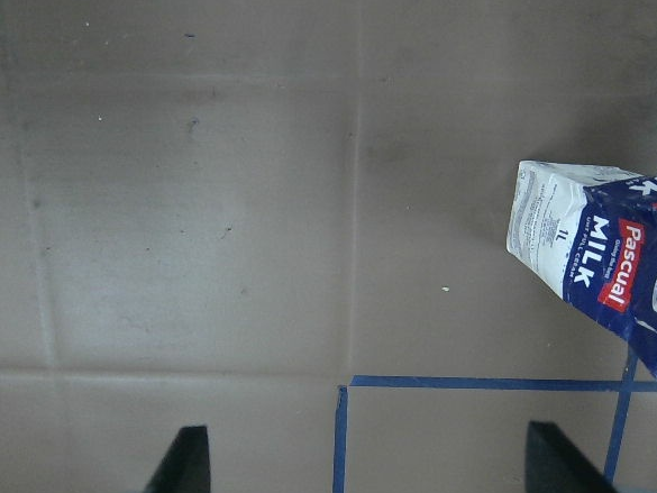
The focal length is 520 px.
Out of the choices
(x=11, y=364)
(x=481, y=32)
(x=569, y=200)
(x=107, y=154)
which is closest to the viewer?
(x=569, y=200)

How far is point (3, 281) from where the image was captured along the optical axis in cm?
42.1

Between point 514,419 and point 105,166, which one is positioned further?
point 514,419

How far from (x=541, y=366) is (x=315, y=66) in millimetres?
302

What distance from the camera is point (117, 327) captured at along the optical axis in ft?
1.411

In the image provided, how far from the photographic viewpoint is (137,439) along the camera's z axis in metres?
0.458

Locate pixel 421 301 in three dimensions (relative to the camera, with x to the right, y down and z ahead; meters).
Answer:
(0.075, 0.044, 0.422)

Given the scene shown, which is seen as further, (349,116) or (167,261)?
(167,261)

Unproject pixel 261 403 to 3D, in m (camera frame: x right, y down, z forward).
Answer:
(-0.058, 0.135, 0.447)

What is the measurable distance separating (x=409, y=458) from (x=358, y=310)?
0.483 feet

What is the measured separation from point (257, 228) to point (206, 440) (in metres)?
0.272

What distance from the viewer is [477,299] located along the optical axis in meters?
0.421

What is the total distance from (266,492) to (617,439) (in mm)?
312

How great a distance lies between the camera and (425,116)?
38.4 centimetres

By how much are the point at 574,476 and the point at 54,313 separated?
1.373ft

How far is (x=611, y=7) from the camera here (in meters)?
0.363

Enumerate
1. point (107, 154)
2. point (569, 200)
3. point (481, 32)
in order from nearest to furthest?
point (569, 200)
point (481, 32)
point (107, 154)

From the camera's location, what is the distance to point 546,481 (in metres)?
0.132

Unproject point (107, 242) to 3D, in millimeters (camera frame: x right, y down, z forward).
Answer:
(-175, -4, 411)

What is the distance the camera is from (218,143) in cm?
39.0

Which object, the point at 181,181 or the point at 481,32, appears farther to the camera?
the point at 181,181

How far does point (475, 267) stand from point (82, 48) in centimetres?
33.6

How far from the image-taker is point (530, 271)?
0.414 metres
